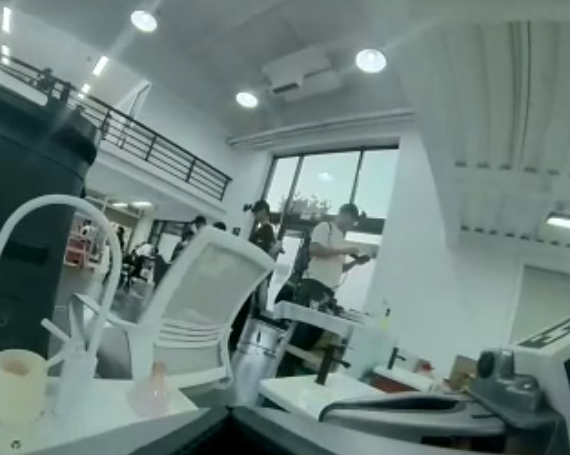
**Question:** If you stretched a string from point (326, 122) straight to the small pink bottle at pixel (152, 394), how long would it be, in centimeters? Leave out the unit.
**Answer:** 592

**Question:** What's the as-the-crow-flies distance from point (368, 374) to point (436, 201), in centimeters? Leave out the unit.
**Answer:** 374

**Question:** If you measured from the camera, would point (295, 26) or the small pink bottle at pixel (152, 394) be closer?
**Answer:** small pink bottle at pixel (152, 394)

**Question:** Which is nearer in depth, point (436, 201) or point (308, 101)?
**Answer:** point (436, 201)

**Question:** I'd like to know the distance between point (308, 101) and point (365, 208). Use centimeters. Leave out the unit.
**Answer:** 261

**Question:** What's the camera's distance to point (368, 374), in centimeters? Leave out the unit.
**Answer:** 186

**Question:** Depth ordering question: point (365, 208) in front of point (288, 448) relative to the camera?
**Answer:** No.

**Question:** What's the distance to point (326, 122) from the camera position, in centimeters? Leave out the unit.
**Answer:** 568

